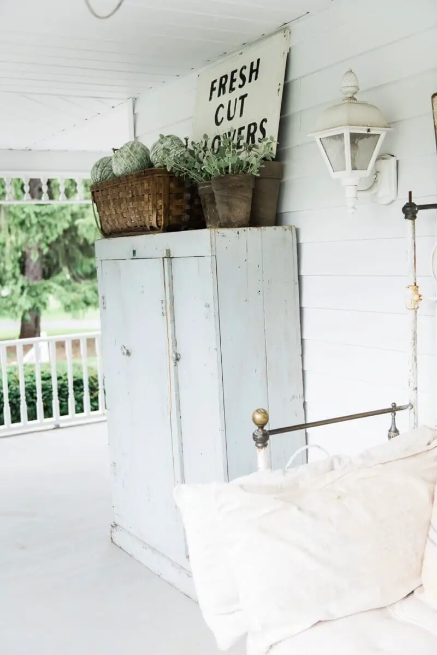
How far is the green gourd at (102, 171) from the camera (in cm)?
310.7
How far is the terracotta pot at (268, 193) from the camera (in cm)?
272.3
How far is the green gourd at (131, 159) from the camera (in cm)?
286.9
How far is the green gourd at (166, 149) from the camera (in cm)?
274.0
